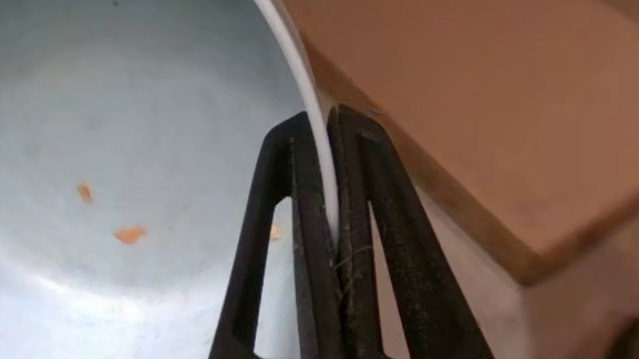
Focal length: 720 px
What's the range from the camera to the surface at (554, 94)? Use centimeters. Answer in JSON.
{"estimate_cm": 105.0}
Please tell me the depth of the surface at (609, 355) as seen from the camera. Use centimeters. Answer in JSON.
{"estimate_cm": 89.0}
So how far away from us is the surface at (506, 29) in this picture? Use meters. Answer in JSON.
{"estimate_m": 1.142}
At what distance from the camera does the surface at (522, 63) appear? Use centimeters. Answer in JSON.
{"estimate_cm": 109.0}
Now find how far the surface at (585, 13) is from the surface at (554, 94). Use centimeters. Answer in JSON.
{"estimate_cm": 20.2}
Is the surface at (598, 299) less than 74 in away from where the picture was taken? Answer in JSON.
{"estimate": true}
